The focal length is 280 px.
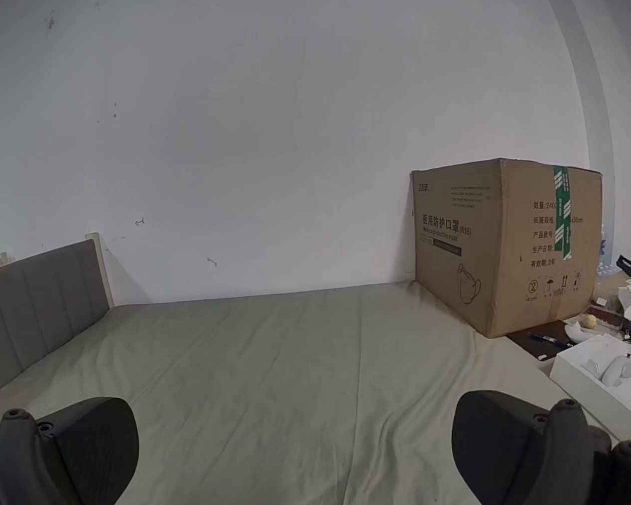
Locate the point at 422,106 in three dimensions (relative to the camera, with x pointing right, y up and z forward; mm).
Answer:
(494, 664, 1136)

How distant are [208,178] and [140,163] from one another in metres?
0.35

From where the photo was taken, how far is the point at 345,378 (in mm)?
603

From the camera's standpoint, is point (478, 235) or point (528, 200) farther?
point (478, 235)

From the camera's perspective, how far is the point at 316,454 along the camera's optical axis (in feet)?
1.29

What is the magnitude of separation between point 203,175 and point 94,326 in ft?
2.65

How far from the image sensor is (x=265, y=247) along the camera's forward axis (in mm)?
1212

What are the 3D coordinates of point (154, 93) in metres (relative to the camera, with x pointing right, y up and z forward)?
(-0.719, 0.740, 1.029)

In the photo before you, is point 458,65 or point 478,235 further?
point 458,65

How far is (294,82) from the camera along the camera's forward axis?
3.558ft

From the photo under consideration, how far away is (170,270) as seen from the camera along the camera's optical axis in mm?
1194

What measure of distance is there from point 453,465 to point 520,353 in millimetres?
420

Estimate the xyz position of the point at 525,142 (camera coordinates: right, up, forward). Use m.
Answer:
(1.111, 0.580, 1.168)

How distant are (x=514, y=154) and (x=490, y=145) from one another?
16.4 cm

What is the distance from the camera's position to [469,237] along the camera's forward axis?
807mm

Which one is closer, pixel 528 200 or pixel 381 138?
pixel 528 200

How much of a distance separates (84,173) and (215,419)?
4.373 ft

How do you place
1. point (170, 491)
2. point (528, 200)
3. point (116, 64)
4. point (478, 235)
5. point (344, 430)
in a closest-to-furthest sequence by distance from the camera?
point (170, 491) < point (344, 430) < point (528, 200) < point (478, 235) < point (116, 64)

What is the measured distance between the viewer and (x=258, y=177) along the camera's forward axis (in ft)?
3.79

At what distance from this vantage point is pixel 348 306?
3.379ft

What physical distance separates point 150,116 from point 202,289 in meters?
0.84

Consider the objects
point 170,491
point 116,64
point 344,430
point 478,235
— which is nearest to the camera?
point 170,491

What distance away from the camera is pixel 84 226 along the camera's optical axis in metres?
1.11
